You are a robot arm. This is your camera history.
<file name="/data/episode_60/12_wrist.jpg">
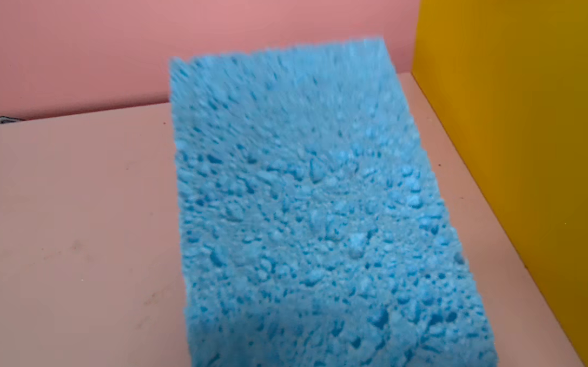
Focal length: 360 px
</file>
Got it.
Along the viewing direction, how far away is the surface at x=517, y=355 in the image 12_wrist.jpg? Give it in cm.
10.4 centimetres
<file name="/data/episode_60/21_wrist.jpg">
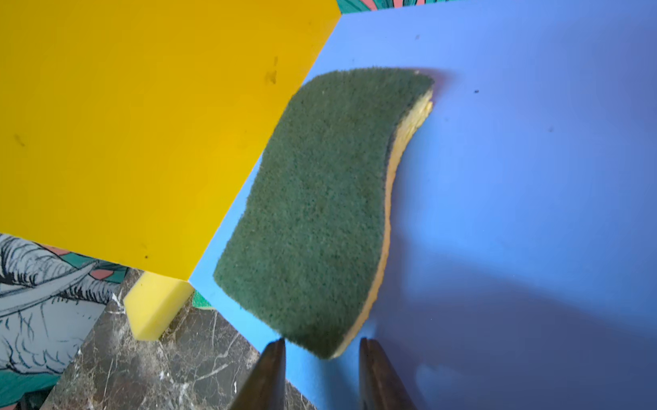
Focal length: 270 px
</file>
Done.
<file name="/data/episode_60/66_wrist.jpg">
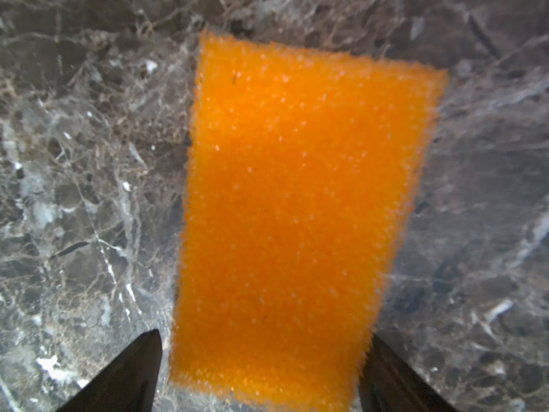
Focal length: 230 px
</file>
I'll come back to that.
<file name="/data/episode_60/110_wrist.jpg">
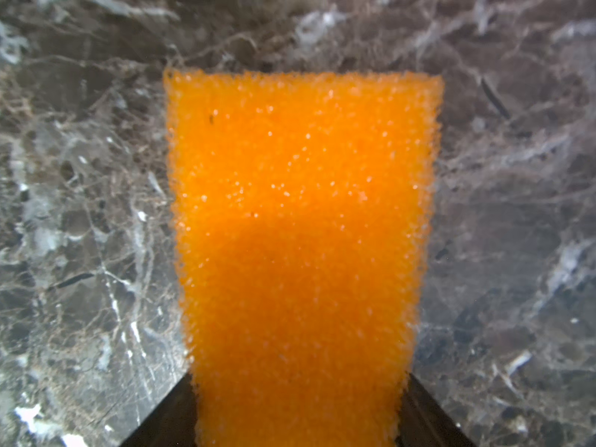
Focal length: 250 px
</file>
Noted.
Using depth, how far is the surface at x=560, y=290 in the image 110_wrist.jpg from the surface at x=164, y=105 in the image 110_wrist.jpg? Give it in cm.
16.5 centimetres
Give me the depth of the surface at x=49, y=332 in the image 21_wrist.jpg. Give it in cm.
41.8 centimetres
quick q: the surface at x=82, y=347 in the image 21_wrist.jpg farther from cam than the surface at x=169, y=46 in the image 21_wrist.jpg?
yes
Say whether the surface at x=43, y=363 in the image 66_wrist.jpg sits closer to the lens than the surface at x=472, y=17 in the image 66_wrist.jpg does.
no
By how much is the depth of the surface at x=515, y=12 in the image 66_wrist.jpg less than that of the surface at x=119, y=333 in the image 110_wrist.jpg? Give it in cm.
2.1 centimetres
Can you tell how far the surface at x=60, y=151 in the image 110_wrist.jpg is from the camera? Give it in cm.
9.9 centimetres
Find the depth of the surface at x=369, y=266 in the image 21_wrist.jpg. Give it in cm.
9.4 centimetres
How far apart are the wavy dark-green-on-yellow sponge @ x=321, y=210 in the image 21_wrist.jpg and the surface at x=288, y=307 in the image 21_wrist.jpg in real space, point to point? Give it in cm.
3.6 centimetres
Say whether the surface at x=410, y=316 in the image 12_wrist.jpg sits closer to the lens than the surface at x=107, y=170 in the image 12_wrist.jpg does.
yes
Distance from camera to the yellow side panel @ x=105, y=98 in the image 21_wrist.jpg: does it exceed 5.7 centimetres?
yes
